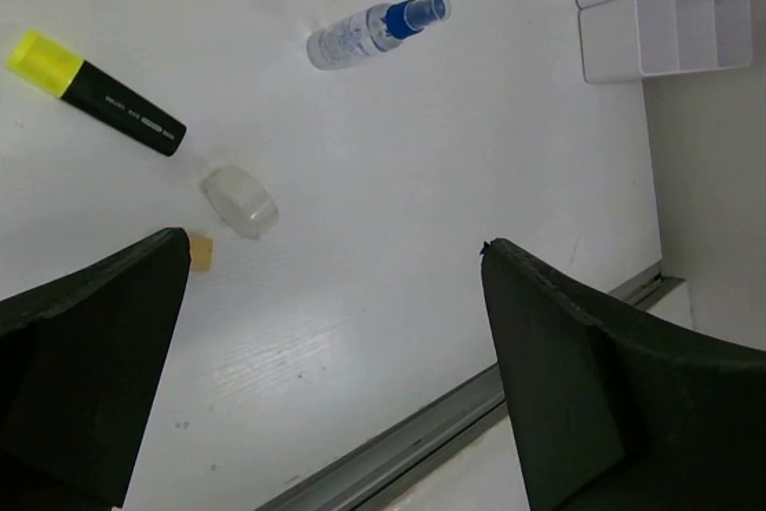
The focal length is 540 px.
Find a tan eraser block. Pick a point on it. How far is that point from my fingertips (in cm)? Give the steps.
Where the fingertips would meet: at (331, 246), depth ≈ 14.9 cm
Tan eraser block: at (203, 255), depth ≈ 35.8 cm
Forward = object depth − fingertip depth = 35.8 − 14.9 = 20.9 cm
Right of the fingertips ≈ -9.4 cm
Down from the fingertips ≈ 3.0 cm
Distance = √(forward² + right² + down²) = √(20.9² + (-9.4)² + 3.0²) = 23.1 cm
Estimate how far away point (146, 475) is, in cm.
34.3
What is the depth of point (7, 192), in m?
0.301
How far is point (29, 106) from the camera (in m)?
0.308
